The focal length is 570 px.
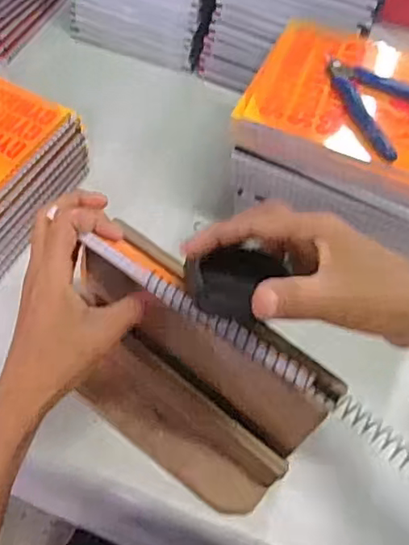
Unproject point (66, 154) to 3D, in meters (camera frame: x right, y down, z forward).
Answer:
(-0.130, -0.111, 0.520)

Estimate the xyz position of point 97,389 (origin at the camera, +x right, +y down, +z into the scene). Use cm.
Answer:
(-8.6, 9.0, 46.1)

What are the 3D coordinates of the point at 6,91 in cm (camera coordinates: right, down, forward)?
(-18.7, -17.0, 51.1)

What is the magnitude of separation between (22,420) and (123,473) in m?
0.13

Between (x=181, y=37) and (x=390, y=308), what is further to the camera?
(x=181, y=37)

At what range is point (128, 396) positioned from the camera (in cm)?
46.0

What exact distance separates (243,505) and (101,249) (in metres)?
0.22

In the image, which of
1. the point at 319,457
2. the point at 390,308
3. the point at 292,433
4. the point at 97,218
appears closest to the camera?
the point at 390,308

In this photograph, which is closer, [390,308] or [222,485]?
[390,308]

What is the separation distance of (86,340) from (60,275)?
0.05 meters

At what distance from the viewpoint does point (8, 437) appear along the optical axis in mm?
357

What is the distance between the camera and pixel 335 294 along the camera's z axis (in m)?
0.32

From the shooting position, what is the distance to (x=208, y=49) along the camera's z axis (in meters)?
0.63

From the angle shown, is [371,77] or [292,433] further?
[371,77]

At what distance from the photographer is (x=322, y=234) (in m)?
0.34

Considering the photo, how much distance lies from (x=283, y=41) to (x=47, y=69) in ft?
1.31

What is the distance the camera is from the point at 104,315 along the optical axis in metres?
0.38

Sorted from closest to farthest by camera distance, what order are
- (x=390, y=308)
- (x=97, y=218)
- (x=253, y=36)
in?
(x=390, y=308) < (x=97, y=218) < (x=253, y=36)

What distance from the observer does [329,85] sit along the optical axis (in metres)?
0.49

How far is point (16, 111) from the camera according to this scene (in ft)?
1.65

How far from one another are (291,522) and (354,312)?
0.700 feet

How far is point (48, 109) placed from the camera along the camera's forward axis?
0.51 meters

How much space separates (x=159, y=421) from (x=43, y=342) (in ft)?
0.44
